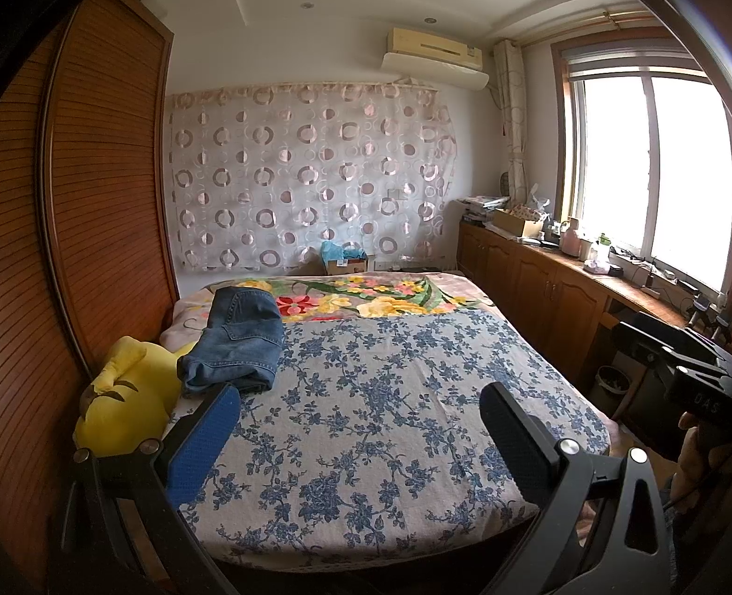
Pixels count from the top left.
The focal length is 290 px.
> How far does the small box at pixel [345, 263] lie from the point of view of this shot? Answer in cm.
Approx. 205 centimetres
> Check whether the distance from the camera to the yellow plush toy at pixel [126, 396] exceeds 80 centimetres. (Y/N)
N
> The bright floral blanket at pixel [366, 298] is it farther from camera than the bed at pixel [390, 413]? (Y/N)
Y
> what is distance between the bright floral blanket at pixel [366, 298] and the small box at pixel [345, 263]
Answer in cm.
Approx. 79 centimetres
